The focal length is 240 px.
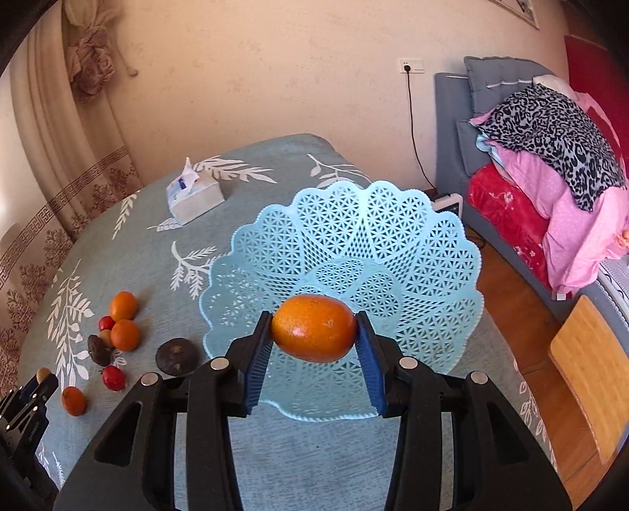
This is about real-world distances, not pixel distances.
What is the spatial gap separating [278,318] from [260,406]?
0.103 meters

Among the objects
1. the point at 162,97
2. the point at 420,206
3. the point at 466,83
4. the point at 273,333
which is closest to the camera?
the point at 273,333

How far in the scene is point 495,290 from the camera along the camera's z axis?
92.0cm

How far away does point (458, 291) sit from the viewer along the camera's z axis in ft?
0.487

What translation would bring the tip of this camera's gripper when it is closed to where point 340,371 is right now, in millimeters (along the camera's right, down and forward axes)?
(20, 46, 33)

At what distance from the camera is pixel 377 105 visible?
1.063 metres

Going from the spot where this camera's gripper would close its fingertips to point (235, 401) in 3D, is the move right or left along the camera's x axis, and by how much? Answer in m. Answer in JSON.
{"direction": "left", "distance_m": 0.025}

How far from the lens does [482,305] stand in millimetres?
114

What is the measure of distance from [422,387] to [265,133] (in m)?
1.195

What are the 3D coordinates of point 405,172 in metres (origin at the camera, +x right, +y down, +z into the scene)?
(0.583, -0.532, 1.360)

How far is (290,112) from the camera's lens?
1.004m

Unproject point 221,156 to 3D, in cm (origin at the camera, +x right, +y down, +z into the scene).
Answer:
(-21.9, -24.7, 52.3)

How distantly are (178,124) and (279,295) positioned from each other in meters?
1.113

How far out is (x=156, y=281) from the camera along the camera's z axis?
0.940 ft

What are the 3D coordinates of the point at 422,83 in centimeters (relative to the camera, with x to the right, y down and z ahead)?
(63.0, -98.7, 100.2)

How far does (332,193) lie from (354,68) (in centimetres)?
111.2

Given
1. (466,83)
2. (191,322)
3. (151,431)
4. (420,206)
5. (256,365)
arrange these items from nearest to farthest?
(151,431)
(256,365)
(420,206)
(191,322)
(466,83)

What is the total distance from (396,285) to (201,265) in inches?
9.20

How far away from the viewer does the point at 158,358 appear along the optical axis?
17.6 cm

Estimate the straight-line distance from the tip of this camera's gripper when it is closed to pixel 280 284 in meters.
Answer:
0.112

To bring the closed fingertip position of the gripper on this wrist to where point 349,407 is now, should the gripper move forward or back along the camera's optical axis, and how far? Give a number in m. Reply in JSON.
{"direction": "back", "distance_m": 0.018}

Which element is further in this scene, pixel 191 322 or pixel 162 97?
pixel 162 97

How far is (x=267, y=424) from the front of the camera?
0.482ft

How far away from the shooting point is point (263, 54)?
2.592 feet

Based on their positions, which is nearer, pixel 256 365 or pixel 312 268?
pixel 256 365

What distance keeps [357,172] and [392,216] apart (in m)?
0.178
